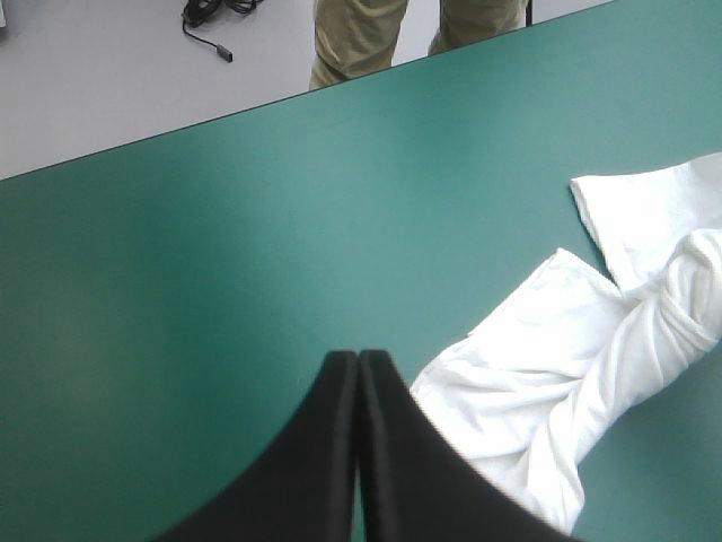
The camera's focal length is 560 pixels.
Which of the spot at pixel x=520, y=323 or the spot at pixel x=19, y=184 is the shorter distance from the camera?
spot at pixel x=520, y=323

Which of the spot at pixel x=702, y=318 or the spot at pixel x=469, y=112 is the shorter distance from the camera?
spot at pixel x=702, y=318

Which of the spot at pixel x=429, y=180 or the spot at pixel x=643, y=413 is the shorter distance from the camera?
spot at pixel x=643, y=413

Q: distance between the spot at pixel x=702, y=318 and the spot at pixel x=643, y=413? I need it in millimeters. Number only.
110

